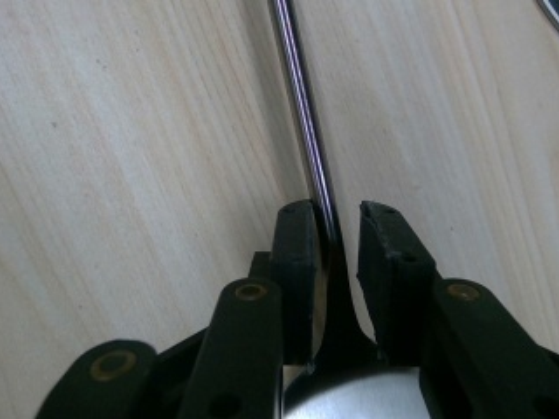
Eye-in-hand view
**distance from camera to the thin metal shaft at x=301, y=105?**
4.5 in

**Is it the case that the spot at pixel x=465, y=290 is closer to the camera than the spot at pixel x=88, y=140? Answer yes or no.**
yes

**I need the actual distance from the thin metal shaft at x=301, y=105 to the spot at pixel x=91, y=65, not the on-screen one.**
2.4 in

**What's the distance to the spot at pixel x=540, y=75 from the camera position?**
4.8 in

